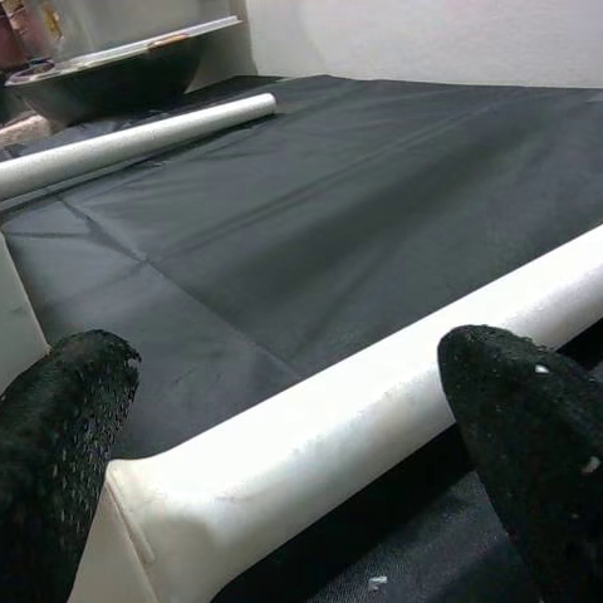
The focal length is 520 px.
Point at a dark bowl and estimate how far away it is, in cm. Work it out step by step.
Position in the image: (84, 81)
Opposite edges: (24, 99), (196, 69)
Size in pixels = sqrt((196 - 24)^2 + (99 - 69)^2) = 175 px
Physical size: about 30.9 cm
Depth = focal length * physical size / size in pixels = 520 * 30.9 / 175 = 91.8 cm
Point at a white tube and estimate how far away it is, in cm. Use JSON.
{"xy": [9, 179], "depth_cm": 58.0}
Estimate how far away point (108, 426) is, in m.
0.086
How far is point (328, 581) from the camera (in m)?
0.151
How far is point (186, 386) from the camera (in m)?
0.242
